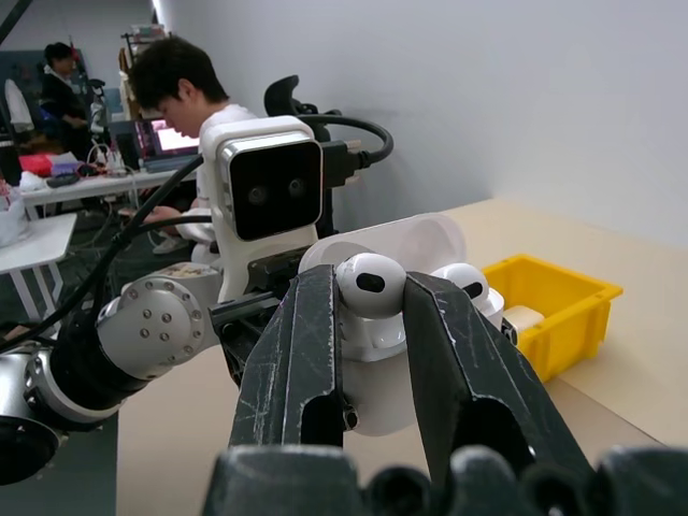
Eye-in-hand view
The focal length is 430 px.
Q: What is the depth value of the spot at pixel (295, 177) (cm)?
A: about 18.6 centimetres
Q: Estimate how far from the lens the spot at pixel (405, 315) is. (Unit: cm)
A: about 9.5 centimetres
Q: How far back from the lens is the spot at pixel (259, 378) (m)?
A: about 0.062 metres
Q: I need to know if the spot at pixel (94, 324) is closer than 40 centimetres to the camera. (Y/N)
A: Y
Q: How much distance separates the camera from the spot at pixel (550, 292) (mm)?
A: about 471 millimetres
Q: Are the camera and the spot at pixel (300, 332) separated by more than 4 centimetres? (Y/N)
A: Y
